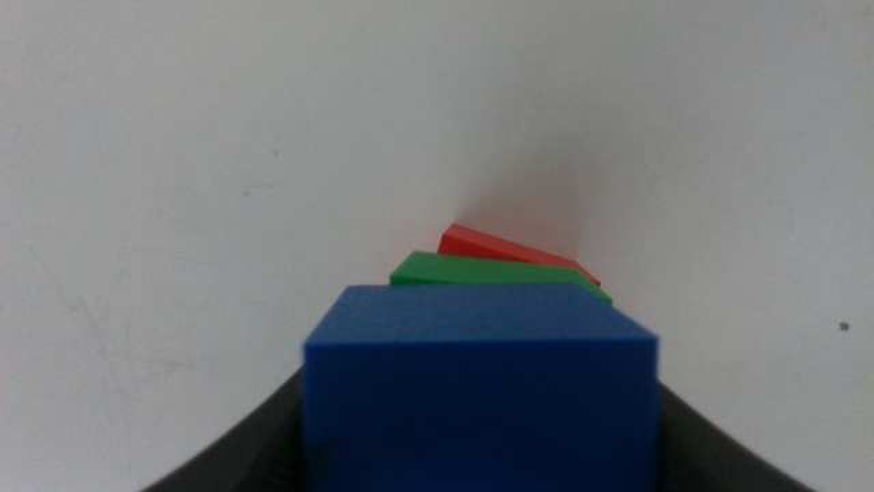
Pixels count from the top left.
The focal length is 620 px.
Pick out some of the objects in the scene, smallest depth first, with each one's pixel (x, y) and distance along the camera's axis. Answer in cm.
green block: [421, 267], 18.5 cm
red block: [458, 239], 21.9 cm

